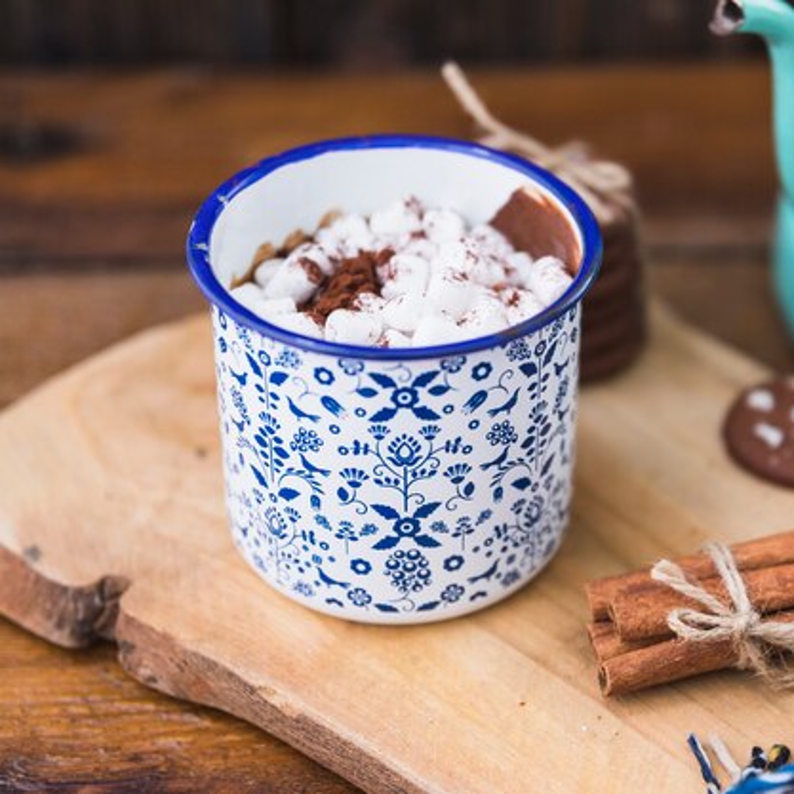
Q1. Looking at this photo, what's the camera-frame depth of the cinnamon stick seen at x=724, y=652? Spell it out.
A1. Five hundred ten millimetres

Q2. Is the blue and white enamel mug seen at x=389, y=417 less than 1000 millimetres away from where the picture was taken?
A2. Yep

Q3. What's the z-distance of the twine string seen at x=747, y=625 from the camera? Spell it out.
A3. Five hundred seven millimetres

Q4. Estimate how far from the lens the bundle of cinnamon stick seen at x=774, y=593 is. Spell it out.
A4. Five hundred nineteen millimetres

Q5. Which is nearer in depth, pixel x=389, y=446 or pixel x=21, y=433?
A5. Pixel x=389, y=446

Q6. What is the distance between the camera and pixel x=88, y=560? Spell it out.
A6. Five hundred thirty-nine millimetres

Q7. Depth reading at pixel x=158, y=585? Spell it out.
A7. Five hundred thirty-four millimetres

